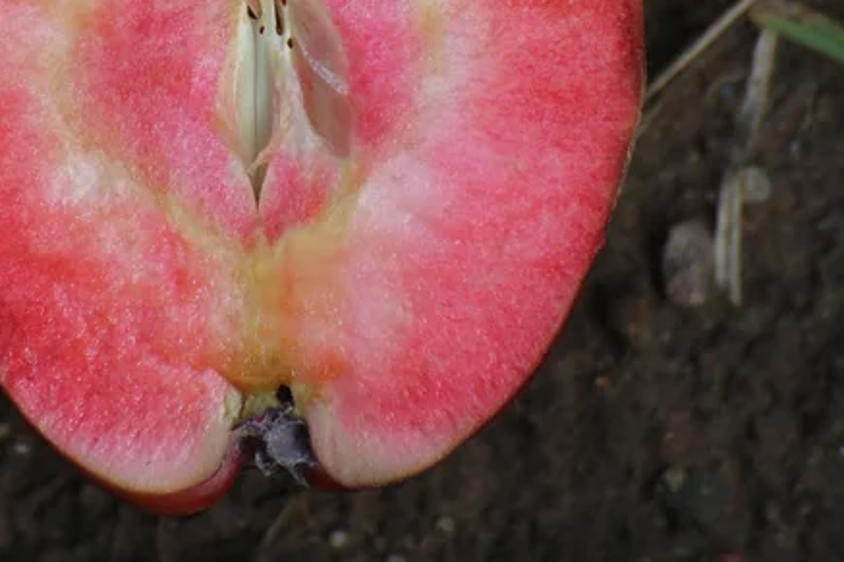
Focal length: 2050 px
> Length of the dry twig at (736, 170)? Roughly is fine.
1 in.
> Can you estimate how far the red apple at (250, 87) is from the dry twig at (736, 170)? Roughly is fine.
2 in.
